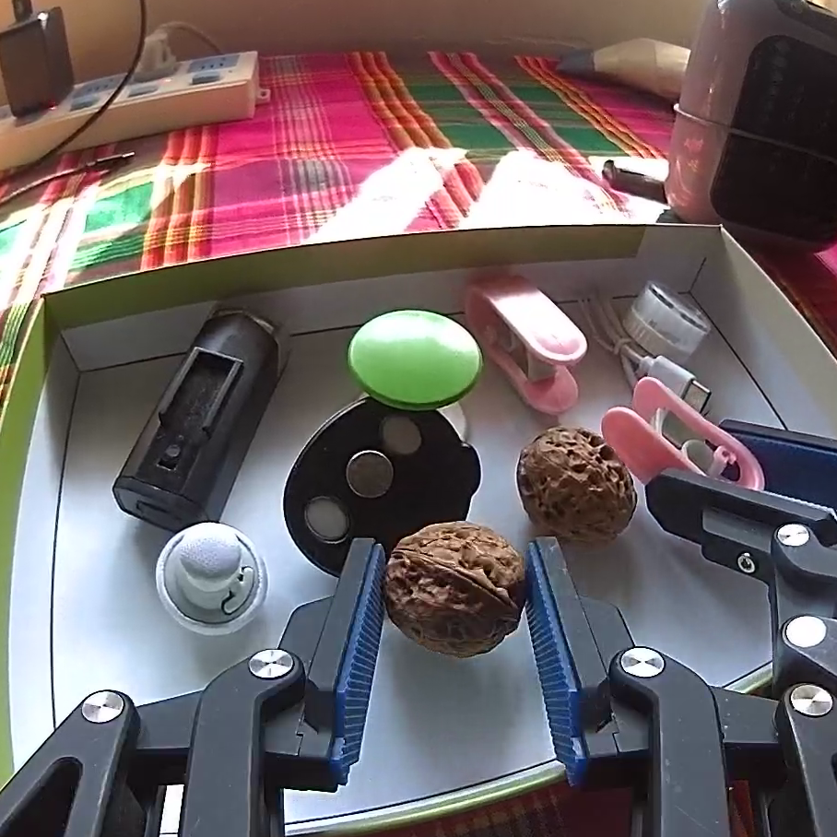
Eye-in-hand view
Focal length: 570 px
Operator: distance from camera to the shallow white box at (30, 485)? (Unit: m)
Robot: 0.116
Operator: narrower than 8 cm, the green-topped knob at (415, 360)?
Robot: yes
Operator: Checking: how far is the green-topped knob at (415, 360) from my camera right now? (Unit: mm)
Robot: 138
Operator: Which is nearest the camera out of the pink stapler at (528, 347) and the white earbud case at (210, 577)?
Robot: white earbud case
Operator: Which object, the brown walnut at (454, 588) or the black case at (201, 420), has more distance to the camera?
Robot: black case
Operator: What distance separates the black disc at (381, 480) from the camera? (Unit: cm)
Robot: 12.4
